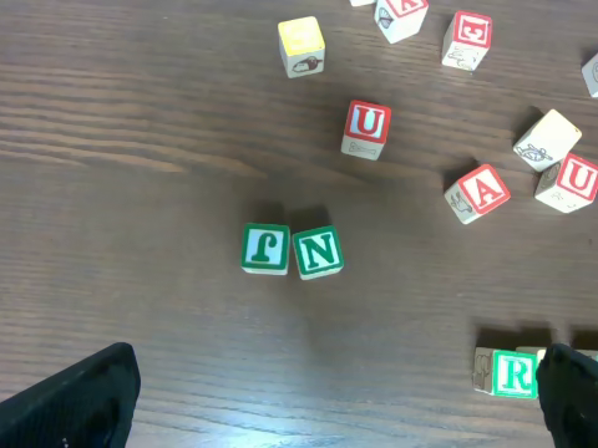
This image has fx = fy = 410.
Prompt: What depth would a depth sensor at the camera report for the spot at (415, 239)? I need it in inches. A rough figure will do. Say it as you would aloud.
Response: twelve inches

Prompt: What distance separates the spot at (161, 67) from the camera? I need it in inches. A rough figure will do. Say it as you would aloud.
Response: thirteen inches

Prompt: How far is the spot at (56, 238) from me, looking through this camera? I need it in inches. A rough figure will do. Say it as you would aloud.
Response: twelve inches

